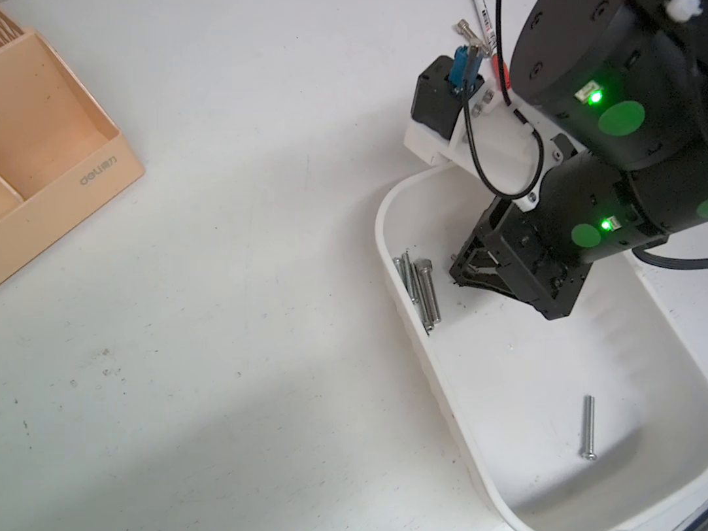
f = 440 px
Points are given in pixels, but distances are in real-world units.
Between the spot at [124, 201] and the spot at [136, 184], what's the distance? Round it. Say it as you would aloud. two centimetres
Tell me the distance between the camera and the spot at [268, 428]. Round it. Say it as you would aloud. thirty centimetres
I'd like the distance from the camera to the spot at [110, 377]. Round it. Say it as you would aloud. thirty-two centimetres
How far off is the spot at [136, 184] from whoever took this picture? Round it. Say it as you would aloud. forty centimetres
From where the camera stands, is the spot at [674, 225] or the spot at [124, 201] closer? the spot at [674, 225]
